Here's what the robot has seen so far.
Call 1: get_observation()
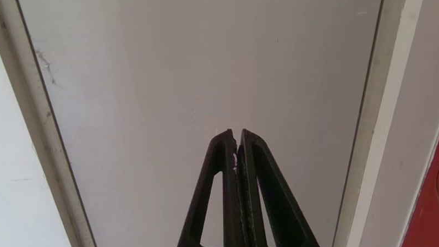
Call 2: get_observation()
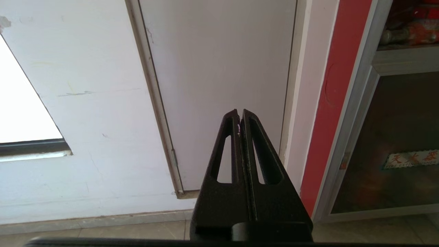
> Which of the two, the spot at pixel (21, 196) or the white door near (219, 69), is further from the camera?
spot at pixel (21, 196)
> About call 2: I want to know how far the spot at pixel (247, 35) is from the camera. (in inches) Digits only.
30.3
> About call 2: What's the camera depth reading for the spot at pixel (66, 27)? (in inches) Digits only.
28.2
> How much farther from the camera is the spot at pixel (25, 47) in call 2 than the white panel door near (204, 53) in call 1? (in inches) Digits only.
7.6
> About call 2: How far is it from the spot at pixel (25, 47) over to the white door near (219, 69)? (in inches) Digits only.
25.9
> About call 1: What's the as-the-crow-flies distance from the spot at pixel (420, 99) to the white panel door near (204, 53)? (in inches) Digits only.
13.4
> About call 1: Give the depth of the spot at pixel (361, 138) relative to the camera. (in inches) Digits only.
25.4
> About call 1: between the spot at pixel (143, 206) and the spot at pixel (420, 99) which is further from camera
spot at pixel (143, 206)
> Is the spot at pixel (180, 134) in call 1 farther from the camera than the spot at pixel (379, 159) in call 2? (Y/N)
N
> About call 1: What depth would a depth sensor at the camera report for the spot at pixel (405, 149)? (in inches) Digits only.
24.2
